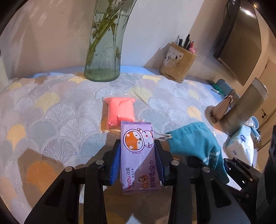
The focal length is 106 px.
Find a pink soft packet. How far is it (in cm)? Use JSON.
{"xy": [120, 111], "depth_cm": 14.5}
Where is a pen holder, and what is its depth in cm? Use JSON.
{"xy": [177, 66], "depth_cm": 29.2}
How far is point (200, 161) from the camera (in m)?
0.109
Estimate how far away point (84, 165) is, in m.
0.110
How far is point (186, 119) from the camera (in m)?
0.218
